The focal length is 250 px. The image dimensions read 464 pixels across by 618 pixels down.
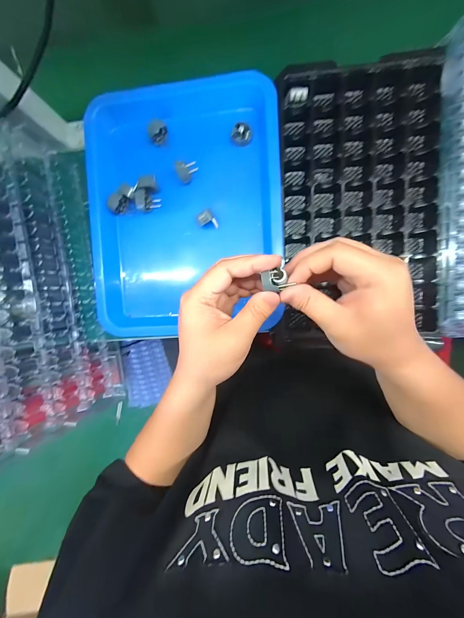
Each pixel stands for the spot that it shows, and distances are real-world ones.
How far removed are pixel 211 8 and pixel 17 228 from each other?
761mm

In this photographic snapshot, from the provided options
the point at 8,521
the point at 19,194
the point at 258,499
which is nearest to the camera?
the point at 258,499

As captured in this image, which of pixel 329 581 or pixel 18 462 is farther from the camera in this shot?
pixel 18 462

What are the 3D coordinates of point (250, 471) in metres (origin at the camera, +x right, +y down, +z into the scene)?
(0.019, 0.166, 0.253)

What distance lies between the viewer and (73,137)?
0.38 metres

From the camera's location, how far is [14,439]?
25.3 cm

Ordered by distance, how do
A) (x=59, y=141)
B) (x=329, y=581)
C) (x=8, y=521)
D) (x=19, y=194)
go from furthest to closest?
(x=8, y=521), (x=59, y=141), (x=19, y=194), (x=329, y=581)

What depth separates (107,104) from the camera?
331 millimetres

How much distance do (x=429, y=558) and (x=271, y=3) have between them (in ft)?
3.27

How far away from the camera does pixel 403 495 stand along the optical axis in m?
0.21

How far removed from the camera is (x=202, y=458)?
0.966 feet

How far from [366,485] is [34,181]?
1.609 ft

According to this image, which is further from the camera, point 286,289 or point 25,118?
point 25,118

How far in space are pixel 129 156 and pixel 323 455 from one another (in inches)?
18.22

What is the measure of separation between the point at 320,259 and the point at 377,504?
205 millimetres

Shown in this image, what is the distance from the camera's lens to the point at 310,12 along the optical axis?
1.894 ft

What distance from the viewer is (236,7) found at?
0.61m

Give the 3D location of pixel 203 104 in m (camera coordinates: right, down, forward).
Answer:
(-0.039, -0.282, 0.341)

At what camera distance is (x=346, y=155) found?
308 millimetres

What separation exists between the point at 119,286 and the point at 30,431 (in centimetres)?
20.3

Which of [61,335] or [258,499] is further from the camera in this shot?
[61,335]

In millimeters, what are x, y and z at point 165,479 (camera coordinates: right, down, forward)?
(-77, 197, 286)

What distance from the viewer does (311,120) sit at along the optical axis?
320 millimetres
